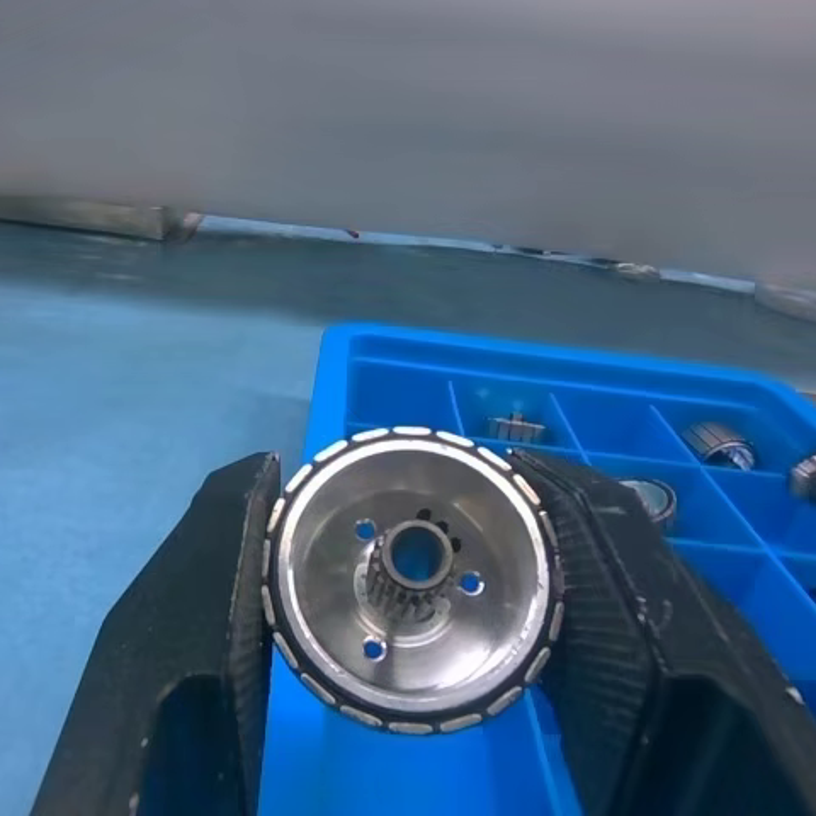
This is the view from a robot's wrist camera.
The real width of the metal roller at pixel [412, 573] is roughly 3.5 centimetres.
